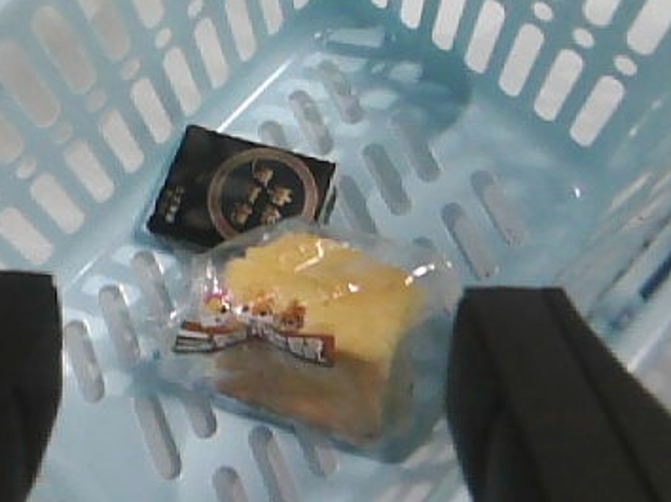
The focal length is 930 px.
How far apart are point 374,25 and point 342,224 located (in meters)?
0.105

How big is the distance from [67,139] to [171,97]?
0.199 feet

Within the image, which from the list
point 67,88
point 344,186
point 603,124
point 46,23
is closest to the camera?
point 46,23

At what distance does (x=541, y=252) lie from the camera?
0.426 meters

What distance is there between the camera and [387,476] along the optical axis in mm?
401

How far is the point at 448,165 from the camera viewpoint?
440 mm

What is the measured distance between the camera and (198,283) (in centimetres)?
33.6

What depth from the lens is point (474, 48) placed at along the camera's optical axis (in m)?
0.418

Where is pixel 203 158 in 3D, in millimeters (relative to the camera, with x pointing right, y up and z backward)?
(-59, 42, -416)

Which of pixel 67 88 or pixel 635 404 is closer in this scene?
pixel 635 404

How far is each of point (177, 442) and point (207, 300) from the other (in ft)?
0.324

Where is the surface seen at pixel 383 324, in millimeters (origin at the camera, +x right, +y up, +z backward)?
(17, -26, -341)

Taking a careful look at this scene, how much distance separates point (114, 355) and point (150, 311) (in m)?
0.024

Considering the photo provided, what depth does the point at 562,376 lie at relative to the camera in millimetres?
98

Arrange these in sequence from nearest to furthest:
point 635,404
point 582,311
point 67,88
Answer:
point 635,404, point 582,311, point 67,88

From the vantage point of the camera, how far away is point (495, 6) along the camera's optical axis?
38.4 cm

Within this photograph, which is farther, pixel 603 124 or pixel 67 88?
pixel 603 124

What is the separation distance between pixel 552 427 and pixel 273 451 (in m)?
0.324

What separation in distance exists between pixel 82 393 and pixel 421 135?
195 mm

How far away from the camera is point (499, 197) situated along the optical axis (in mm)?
435

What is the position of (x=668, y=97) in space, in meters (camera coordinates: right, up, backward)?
(0.121, 0.056, -0.345)

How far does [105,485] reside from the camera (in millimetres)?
399

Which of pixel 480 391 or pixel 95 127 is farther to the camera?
pixel 95 127
